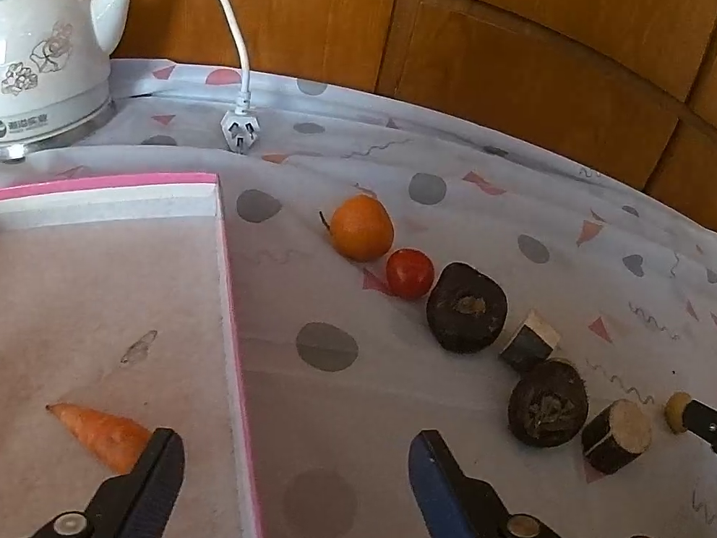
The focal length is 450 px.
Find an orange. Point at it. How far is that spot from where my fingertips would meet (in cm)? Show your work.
Where the fingertips would meet: at (293, 432), depth ≈ 13.1 cm
Orange: at (361, 227), depth ≈ 25.1 cm
Ahead = object depth − fingertip depth = 25.1 − 13.1 = 12.0 cm
Right of the fingertips ≈ 3.9 cm
Down from the fingertips ≈ -8.6 cm
Total distance = √(ahead² + right² + down²) = √(12.0² + 3.9² + (-8.6)²) = 15.3 cm
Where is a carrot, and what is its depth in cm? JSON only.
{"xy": [116, 439], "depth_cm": 14.8}
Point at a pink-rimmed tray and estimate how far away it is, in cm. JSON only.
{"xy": [87, 292], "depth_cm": 21.7}
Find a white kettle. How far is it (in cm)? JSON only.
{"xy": [31, 79], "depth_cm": 27.6}
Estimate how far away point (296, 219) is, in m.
0.282
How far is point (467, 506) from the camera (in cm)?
7.8
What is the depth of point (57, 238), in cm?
24.4
